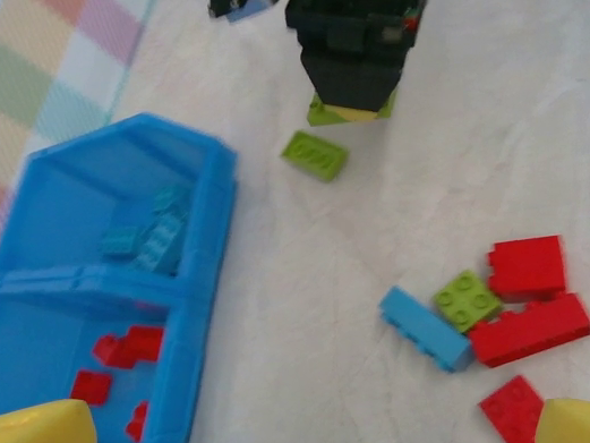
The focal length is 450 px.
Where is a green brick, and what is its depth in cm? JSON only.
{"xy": [465, 301], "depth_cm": 28.4}
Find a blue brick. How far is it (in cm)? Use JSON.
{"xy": [435, 338], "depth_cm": 27.6}
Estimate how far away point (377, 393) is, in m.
0.315
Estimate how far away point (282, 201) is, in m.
0.424
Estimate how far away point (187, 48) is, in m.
0.618
